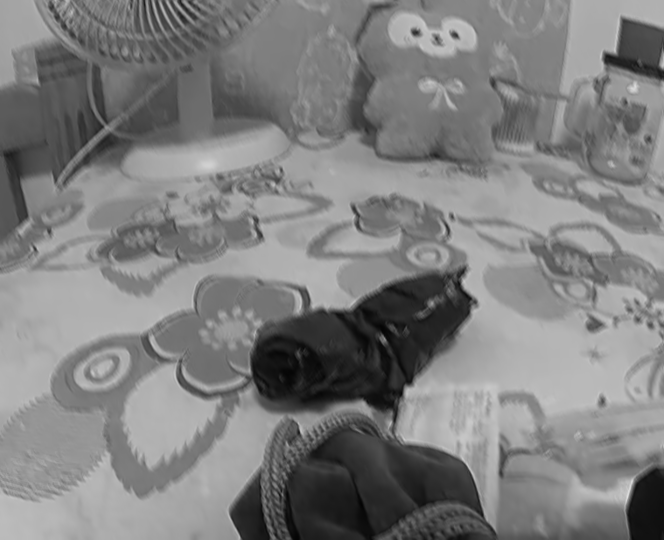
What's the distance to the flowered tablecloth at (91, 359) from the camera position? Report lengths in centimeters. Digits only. 24.8
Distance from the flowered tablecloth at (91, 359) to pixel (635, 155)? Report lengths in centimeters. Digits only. 54.6
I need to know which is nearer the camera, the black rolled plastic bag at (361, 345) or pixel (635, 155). black rolled plastic bag at (361, 345)
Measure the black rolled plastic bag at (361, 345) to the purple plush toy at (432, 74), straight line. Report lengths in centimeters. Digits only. 39.1
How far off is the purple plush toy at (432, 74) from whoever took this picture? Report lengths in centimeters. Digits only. 50.8
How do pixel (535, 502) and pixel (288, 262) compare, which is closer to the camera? pixel (535, 502)
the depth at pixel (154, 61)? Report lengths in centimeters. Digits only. 41.9
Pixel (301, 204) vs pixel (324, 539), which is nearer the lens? pixel (324, 539)
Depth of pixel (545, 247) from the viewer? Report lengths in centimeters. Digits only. 36.1
